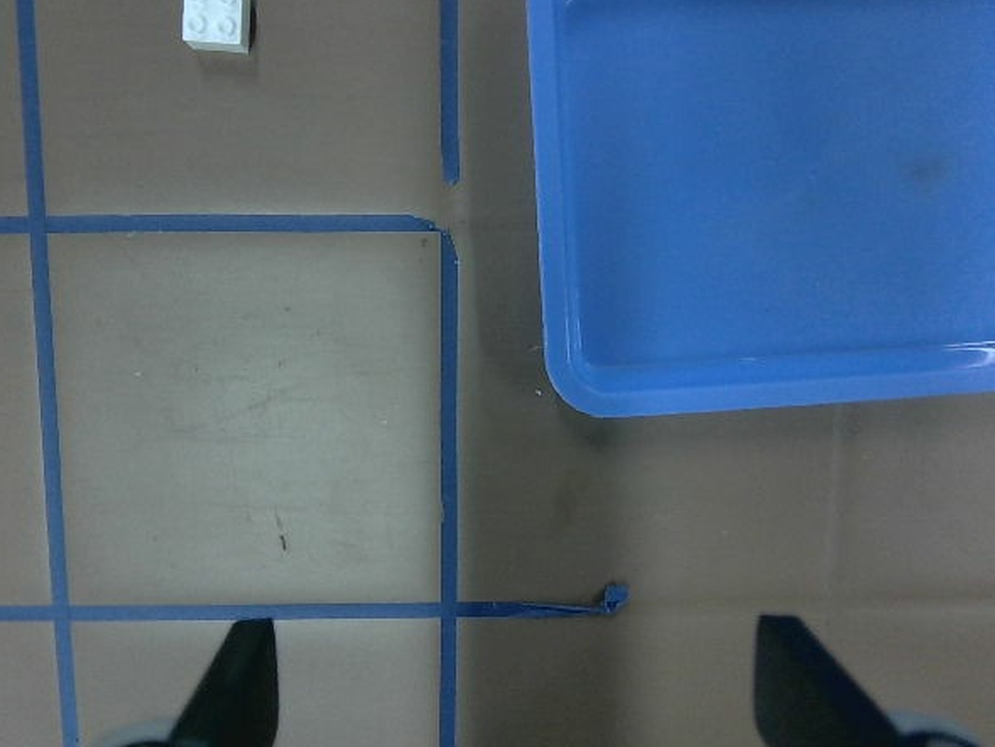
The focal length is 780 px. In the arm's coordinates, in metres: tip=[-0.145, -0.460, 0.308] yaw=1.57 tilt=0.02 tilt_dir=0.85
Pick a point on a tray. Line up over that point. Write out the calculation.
Tray: at (764, 120)
Going straight down, the gripper lands at: (472, 378)
Gap right in the image ≈ 0.170 m
Gap up in the image ≈ 0.150 m
Image right, in the arm's axes = (cos(yaw), sin(yaw)) = (cos(1.57), sin(1.57)) = (0.001, 1.000)
Image up, in the arm's axes = (-sin(yaw), cos(yaw)) = (-1.000, 0.001)
Move = gap right * image right + gap up * image up = 0.170 * (0.001, 1.000) + 0.150 * (-1.000, 0.001) = (-0.150, 0.170) m
Goal = tip + move = (-0.145, -0.460) + (-0.150, 0.170) = (-0.295, -0.290) m
Distance to move = sqrt((-0.150)^2 + 0.170^2) = 0.227 m
Lined up before the move (within 0.02 m)? 0.227 >= 0.02, so no
